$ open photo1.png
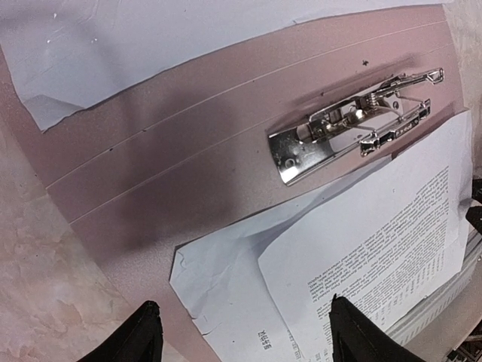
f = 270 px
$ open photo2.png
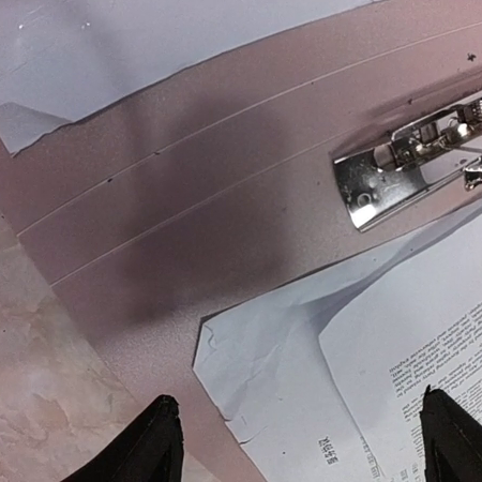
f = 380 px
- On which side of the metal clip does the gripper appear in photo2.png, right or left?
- Left.
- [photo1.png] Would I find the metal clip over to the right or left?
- Right.
